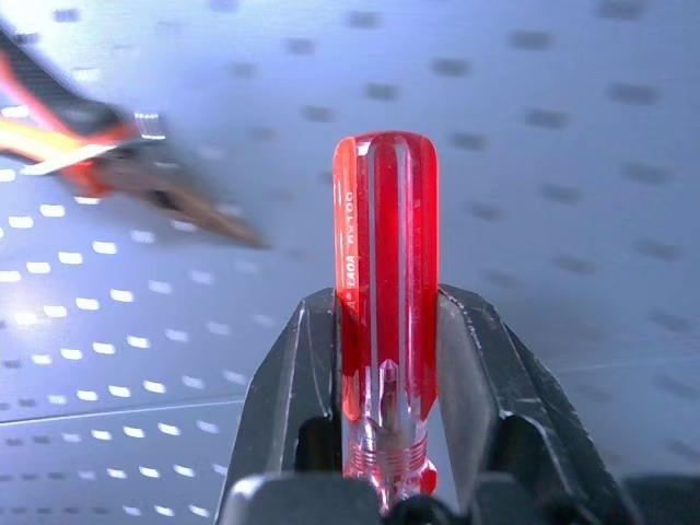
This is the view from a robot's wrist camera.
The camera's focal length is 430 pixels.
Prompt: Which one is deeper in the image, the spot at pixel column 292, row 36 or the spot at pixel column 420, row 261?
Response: the spot at pixel column 292, row 36

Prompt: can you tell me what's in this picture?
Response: a dark gripper is holding a tool with a see-through red handle in front of a metal pegboard, with a blurry pair of pliers off to the left.

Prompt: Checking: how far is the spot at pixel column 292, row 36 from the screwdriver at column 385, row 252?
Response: 10.2 centimetres

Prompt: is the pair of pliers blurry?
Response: yes, it's blurry.

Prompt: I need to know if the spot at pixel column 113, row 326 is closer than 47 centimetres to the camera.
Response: yes

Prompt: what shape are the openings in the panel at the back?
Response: they look like small squares or rectangles.

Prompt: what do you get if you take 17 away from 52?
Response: 52 minus 17 is 35.

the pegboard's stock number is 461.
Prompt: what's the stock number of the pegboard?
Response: the pegboard's stock number is 461.

